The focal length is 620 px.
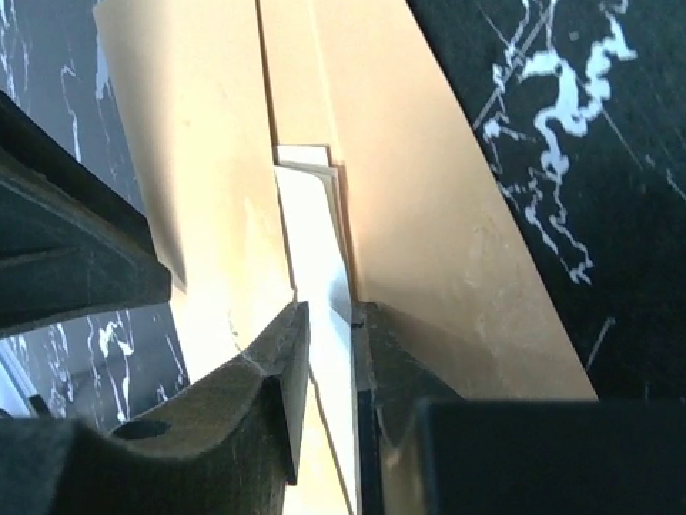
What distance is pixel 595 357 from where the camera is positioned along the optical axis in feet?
0.356

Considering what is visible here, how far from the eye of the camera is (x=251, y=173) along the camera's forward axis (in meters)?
0.172

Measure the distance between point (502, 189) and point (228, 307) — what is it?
0.117 metres

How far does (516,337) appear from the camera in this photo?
119 mm

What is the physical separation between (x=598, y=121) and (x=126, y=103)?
6.79 inches

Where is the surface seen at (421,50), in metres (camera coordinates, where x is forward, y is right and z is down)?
(0.116, 0.015, -0.039)

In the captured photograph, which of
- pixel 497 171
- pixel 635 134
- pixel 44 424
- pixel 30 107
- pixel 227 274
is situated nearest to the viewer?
pixel 44 424

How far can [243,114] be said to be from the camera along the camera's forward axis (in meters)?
0.166

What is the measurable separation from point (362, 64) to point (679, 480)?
0.365ft

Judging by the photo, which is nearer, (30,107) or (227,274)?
(227,274)

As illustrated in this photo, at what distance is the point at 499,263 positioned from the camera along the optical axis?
117 millimetres

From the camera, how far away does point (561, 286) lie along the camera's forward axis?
10.9cm

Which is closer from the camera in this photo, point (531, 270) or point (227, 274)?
point (531, 270)

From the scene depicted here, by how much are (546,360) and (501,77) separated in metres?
0.052

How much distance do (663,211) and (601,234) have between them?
0.011 meters

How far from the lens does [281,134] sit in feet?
0.513

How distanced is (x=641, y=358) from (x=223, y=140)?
12.4 cm

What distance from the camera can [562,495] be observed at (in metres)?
0.031

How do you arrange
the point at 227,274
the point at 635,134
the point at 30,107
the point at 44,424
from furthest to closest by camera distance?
the point at 30,107, the point at 227,274, the point at 635,134, the point at 44,424

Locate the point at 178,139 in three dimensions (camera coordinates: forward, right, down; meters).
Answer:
(0.197, -0.052, -0.038)

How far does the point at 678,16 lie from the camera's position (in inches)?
3.24

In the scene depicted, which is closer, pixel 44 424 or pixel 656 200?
pixel 44 424

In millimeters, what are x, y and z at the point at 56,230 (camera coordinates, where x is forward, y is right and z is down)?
(183, -84, -8)
